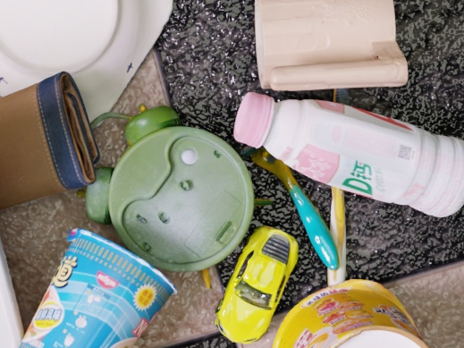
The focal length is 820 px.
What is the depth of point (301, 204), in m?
0.688
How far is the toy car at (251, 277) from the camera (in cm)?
70.3
